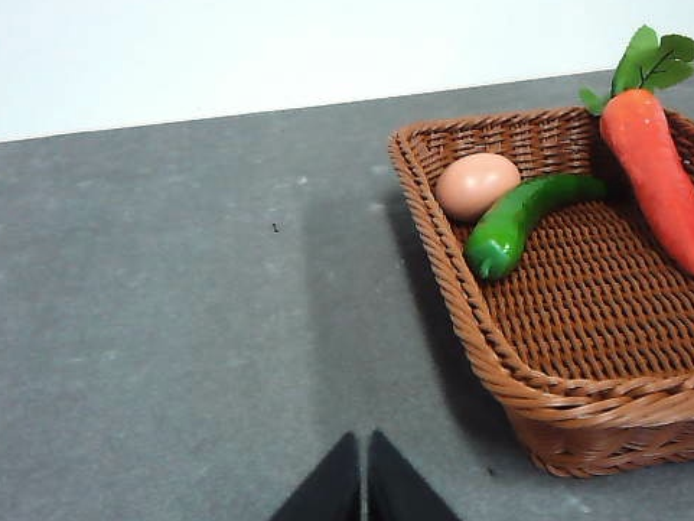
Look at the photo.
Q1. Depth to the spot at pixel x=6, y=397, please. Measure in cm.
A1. 33.5

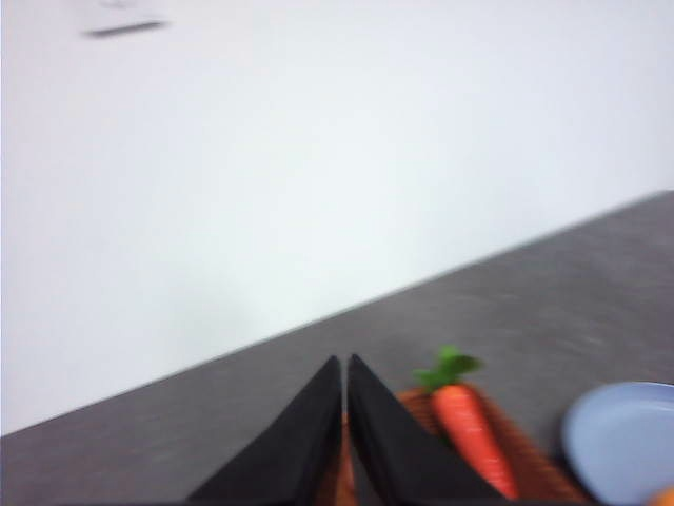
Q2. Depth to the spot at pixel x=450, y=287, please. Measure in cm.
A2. 86.2

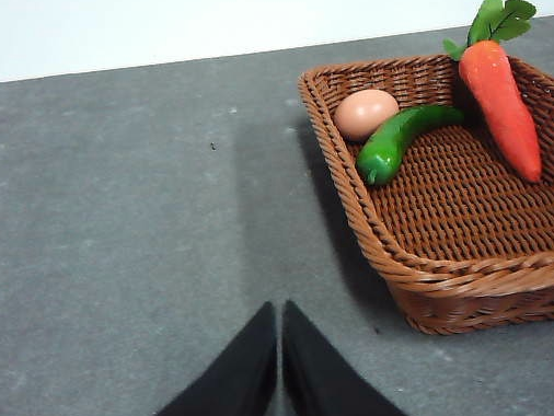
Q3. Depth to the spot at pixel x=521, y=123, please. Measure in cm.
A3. 37.3

